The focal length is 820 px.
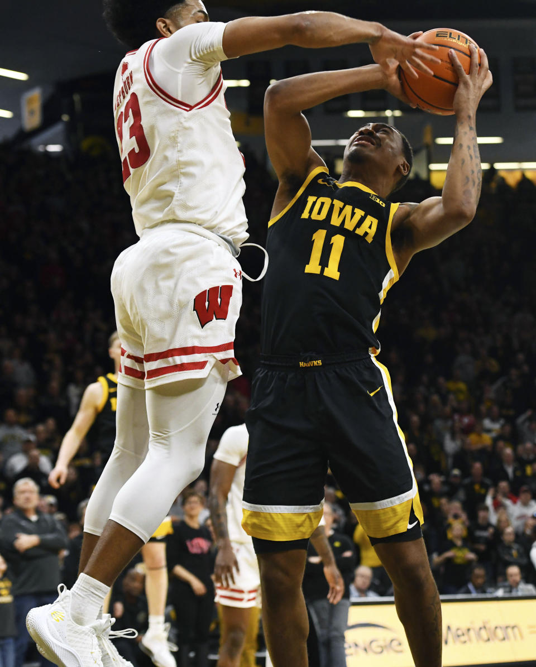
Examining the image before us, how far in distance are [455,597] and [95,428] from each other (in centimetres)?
373

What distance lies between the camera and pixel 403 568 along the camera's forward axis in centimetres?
295

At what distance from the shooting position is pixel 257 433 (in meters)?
3.05

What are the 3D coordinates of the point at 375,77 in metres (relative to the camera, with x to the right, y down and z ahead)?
(0.39, -0.92, 2.96)

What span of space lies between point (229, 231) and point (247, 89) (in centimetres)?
1466

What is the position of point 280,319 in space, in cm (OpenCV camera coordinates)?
(5, -5, 313)

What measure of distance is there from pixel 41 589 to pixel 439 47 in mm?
5653

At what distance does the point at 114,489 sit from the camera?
110 inches

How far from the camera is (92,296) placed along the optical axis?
14508 millimetres

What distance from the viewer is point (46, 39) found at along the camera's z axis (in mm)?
15945

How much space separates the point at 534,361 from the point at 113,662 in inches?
545

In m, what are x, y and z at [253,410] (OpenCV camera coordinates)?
(-0.06, 0.29, 3.09)

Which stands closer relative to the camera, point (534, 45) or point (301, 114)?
point (301, 114)

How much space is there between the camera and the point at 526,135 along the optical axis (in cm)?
1789

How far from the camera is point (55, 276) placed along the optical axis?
14289 millimetres

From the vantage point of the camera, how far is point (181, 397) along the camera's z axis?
263 cm

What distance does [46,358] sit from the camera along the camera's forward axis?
12.7 meters

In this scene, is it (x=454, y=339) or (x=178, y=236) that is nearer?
(x=178, y=236)

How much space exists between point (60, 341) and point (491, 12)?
9.73 meters

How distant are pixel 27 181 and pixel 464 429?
9.23 metres

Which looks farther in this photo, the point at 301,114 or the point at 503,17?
the point at 503,17
